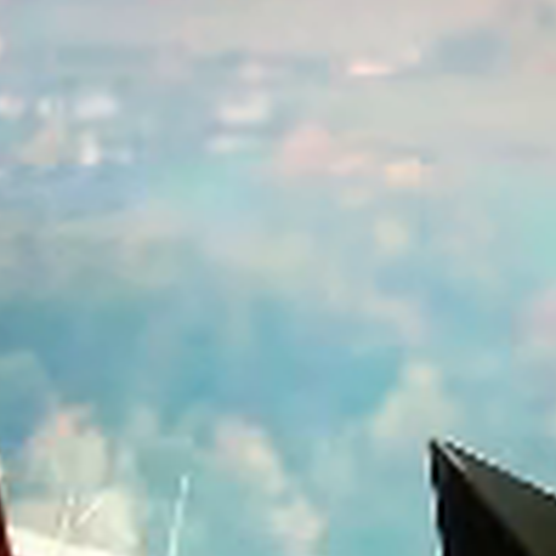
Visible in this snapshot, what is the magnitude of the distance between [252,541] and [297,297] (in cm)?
13.7

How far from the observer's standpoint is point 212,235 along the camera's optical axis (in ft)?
2.265

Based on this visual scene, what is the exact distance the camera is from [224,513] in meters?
0.594

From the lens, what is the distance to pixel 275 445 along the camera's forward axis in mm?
616

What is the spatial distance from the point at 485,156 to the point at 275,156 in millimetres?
113

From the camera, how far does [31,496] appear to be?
0.599 meters

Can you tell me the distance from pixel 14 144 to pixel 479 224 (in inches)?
10.27

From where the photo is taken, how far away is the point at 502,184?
27.77 inches

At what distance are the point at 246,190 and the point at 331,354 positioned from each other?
114 mm

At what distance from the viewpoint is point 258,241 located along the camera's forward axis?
0.687 m

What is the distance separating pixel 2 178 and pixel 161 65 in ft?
0.391

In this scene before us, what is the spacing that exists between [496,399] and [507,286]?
6.7 centimetres

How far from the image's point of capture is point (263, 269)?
0.676 metres

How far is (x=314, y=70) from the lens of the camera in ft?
2.479

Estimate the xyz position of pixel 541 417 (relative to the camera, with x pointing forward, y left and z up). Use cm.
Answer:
(62.3, -12.3, -6.6)

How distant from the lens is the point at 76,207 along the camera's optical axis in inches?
27.69

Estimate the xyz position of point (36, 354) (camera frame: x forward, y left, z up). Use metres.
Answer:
(0.647, 0.121, -0.039)

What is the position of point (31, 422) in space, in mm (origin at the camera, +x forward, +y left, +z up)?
(623, 120, -70)
